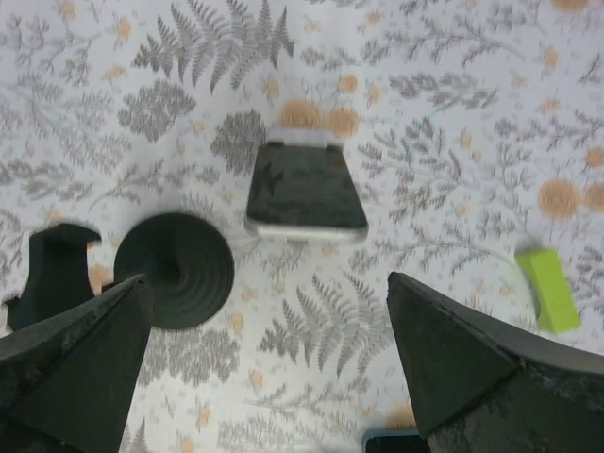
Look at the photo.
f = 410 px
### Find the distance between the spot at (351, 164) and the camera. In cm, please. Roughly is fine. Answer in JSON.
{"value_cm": 40}

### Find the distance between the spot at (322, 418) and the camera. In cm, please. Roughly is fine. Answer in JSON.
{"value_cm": 39}

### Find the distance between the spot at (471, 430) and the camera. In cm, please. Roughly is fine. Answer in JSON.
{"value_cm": 9}

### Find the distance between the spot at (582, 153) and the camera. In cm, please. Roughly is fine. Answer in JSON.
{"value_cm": 42}

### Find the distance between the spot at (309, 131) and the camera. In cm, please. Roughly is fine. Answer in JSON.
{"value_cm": 39}

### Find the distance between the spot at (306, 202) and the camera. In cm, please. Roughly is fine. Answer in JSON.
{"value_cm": 25}

